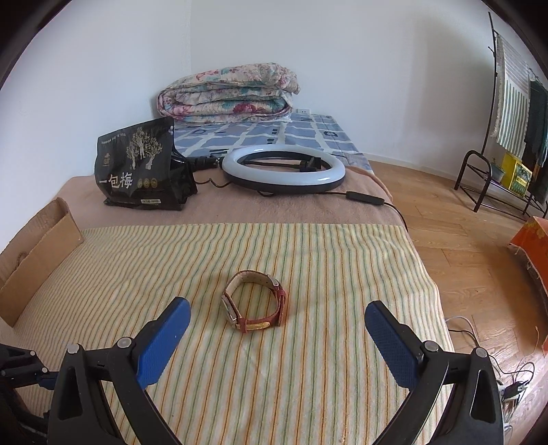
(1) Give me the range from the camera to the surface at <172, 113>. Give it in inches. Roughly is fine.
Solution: Roughly 35 inches.
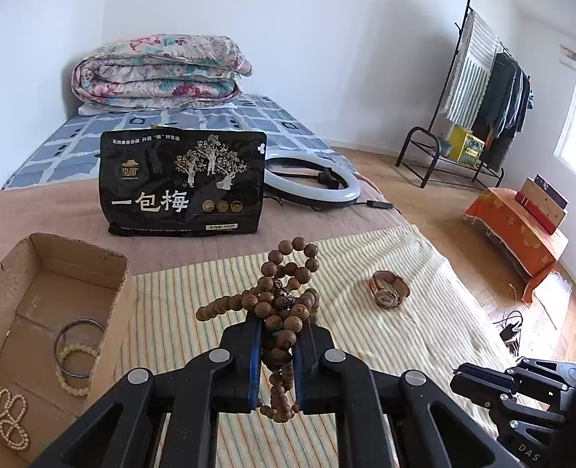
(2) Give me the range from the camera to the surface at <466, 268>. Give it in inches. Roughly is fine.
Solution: Roughly 43 inches.
